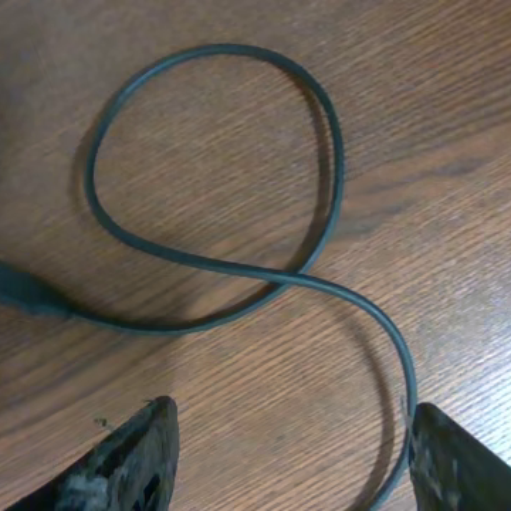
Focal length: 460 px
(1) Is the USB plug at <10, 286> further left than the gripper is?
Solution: yes
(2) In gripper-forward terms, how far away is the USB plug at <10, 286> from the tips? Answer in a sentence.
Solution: The approach depth from the fingertips to the USB plug at <10, 286> is about 89 millimetres.
